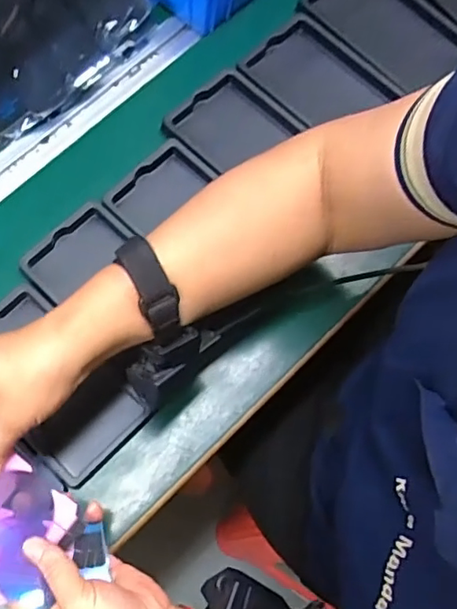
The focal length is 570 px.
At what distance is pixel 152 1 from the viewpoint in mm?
604

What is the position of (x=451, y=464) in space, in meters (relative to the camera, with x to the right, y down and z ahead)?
(0.095, 0.072, 0.257)

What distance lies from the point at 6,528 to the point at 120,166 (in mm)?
357

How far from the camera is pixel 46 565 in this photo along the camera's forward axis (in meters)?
0.336

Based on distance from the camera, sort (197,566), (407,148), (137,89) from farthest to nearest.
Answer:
(197,566) > (137,89) > (407,148)

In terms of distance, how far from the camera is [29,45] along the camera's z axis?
54.8cm

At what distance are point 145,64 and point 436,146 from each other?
363 millimetres

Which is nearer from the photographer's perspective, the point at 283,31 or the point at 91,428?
the point at 91,428

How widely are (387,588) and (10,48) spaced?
54.5 cm

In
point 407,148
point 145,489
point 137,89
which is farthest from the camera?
point 137,89

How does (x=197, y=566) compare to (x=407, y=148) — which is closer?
(x=407, y=148)

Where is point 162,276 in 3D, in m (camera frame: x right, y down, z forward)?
(-0.045, -0.016, 0.370)

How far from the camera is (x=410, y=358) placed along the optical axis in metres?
0.344

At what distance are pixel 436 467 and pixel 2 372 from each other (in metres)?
0.240

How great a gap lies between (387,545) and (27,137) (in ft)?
1.522

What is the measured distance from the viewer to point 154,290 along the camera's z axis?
14.41 inches

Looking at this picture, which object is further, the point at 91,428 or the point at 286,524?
the point at 286,524

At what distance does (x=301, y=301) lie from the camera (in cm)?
49.3

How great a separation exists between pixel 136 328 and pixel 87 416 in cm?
12.7

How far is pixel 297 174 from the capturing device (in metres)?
0.402

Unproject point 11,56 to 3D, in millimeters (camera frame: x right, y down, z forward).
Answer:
(-207, -229, 544)

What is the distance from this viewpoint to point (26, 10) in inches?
21.65

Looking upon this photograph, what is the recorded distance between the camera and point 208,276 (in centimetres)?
38.1
